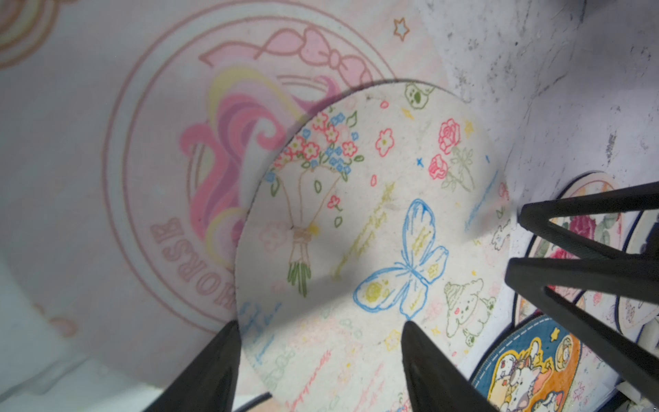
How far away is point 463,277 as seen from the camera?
0.150 metres

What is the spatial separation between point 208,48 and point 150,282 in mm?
77

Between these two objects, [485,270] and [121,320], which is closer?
[121,320]

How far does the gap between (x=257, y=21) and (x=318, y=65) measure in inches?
0.97

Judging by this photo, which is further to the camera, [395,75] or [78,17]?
[395,75]

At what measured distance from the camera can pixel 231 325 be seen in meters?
0.086

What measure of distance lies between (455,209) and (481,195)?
0.023 metres

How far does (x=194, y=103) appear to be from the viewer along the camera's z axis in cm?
7.7

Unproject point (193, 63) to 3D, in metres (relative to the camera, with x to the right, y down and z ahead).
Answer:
(-0.043, -0.042, 0.075)

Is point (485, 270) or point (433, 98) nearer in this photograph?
point (433, 98)

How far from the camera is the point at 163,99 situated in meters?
0.074

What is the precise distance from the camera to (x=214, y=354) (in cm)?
7.1

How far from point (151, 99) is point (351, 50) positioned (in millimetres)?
75

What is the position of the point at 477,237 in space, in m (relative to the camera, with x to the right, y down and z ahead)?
(0.098, 0.021, 0.149)

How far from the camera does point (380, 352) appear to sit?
131mm

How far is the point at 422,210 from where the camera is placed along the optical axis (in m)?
0.126

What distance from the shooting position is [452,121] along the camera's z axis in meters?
0.123
